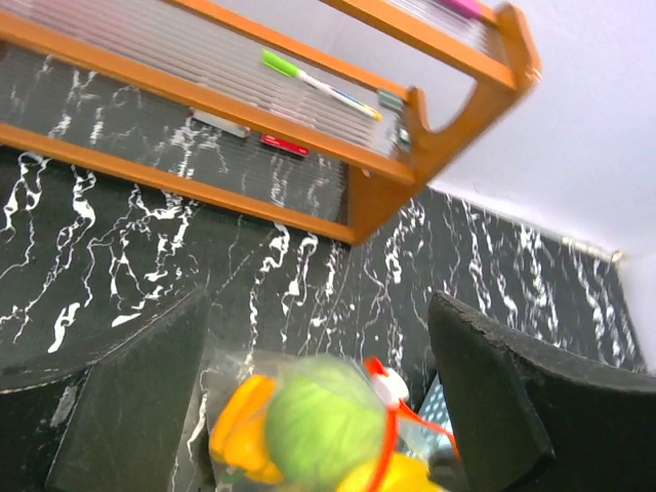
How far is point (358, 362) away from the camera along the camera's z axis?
0.477 meters

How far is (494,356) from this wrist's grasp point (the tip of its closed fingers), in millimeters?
72

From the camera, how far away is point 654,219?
740 millimetres

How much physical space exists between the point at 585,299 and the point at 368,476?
65.1 cm

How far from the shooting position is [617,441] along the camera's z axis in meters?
0.054

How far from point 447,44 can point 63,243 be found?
39.5cm

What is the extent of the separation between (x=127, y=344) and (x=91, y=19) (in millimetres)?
374

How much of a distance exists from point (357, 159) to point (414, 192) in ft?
0.248

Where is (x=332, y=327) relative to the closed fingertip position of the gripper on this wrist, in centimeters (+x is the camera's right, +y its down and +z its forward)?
(1.6, 7.6, 33.5)

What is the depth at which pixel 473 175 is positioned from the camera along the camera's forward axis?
26.94 inches

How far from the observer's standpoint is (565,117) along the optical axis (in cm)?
57.2

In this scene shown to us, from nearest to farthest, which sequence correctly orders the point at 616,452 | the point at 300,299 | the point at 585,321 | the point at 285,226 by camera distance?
1. the point at 616,452
2. the point at 300,299
3. the point at 285,226
4. the point at 585,321

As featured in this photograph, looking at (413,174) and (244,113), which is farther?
(413,174)

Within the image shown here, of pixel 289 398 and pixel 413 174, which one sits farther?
pixel 413 174

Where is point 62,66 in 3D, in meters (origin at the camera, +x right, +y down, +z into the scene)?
(-0.318, -0.225, 0.489)

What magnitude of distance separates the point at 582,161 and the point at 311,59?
0.479 metres

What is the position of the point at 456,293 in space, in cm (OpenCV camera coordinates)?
(20.2, 6.7, 59.6)

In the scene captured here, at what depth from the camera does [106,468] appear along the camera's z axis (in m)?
0.079

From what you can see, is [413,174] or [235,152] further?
[235,152]

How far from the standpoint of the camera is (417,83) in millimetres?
549

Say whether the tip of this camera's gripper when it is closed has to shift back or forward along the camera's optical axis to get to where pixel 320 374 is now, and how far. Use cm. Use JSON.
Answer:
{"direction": "forward", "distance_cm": 15.7}

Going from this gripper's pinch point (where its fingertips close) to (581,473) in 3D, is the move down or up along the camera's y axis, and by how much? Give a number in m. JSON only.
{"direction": "down", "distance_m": 0.017}

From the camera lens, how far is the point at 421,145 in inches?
16.84

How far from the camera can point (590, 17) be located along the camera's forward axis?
457 mm

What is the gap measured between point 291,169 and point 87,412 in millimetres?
516

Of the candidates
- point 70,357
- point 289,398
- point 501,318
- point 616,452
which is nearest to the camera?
point 616,452

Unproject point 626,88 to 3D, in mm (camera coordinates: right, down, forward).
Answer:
(406, -212, 526)
